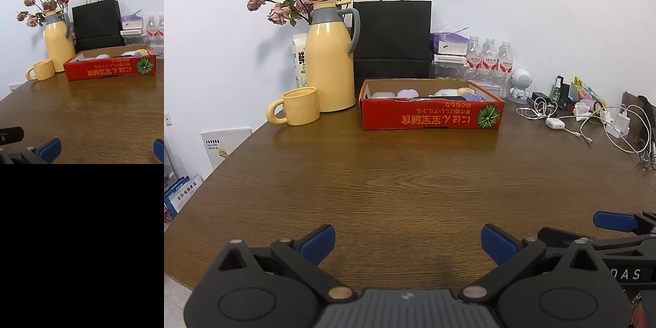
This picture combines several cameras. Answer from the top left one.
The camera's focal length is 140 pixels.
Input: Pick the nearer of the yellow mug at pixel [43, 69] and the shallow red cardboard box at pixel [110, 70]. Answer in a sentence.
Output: Measured from the camera, the closer of the yellow mug at pixel [43, 69] and the shallow red cardboard box at pixel [110, 70] is the shallow red cardboard box.
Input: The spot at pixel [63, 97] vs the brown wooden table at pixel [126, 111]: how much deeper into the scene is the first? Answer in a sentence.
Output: From the viewpoint, the spot at pixel [63, 97] is farther than the brown wooden table at pixel [126, 111] by approximately 13.7 cm.
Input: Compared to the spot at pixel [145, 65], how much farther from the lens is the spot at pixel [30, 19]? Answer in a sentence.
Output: The range offset of the spot at pixel [30, 19] beyond the spot at pixel [145, 65] is 28.1 cm.
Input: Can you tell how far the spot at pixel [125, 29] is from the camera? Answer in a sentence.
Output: The camera sees the spot at pixel [125, 29] at a depth of 61.8 cm.
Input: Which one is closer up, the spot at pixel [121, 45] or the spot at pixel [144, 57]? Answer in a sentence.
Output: Between the spot at pixel [121, 45] and the spot at pixel [144, 57], the one closer to the camera is the spot at pixel [144, 57].
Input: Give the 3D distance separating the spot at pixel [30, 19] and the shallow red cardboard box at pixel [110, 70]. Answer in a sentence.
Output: The spot at pixel [30, 19] and the shallow red cardboard box at pixel [110, 70] sit about 56.0 cm from each other.
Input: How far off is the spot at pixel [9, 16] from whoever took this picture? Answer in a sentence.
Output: The spot at pixel [9, 16] is at a depth of 105.7 cm.
